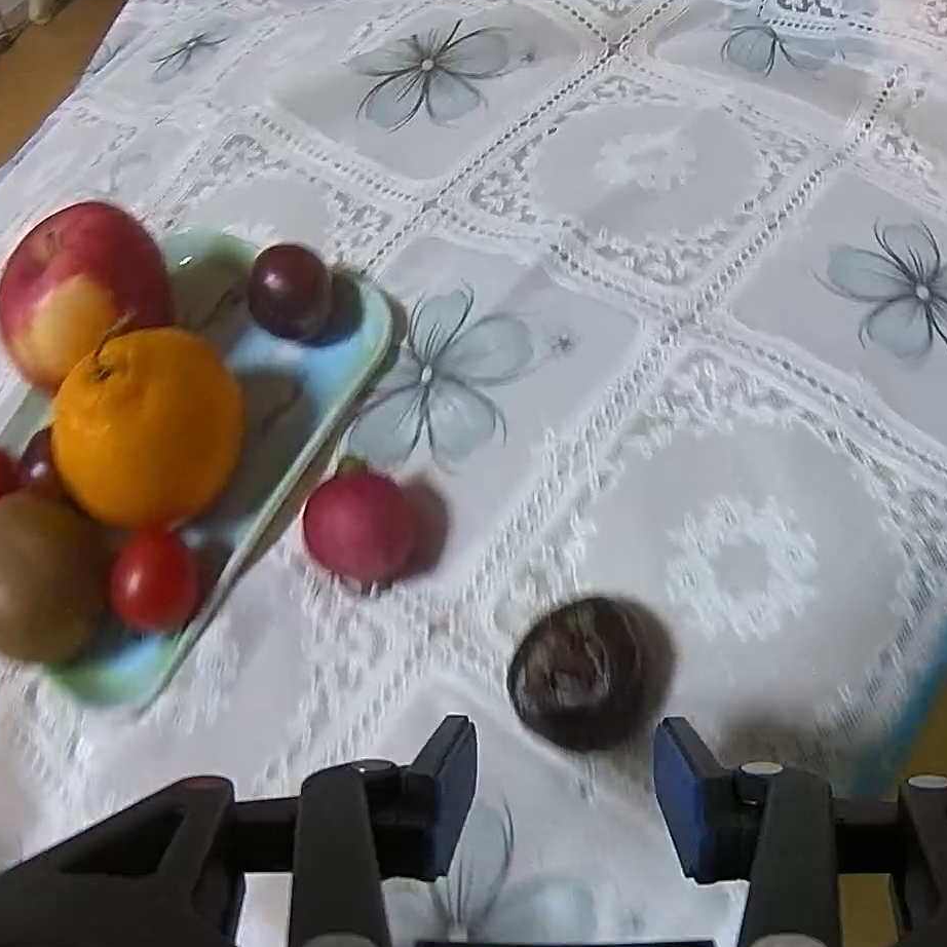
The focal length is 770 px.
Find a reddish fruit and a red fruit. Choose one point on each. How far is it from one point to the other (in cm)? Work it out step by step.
Reddish fruit: at (152, 580), depth ≈ 21.3 cm
Red fruit: at (357, 516), depth ≈ 21.2 cm
Offset across the image ≈ 7.2 cm
Depth offset = 21.3 - 21.2 = 0.1 cm
Distance = √(offset across the image² + depth offset²) = √(7.2² + 0.1²) = 7.2 cm
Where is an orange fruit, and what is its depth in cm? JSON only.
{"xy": [147, 413], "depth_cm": 20.1}
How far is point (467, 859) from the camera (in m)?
0.196
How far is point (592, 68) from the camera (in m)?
0.314
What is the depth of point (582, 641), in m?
0.198
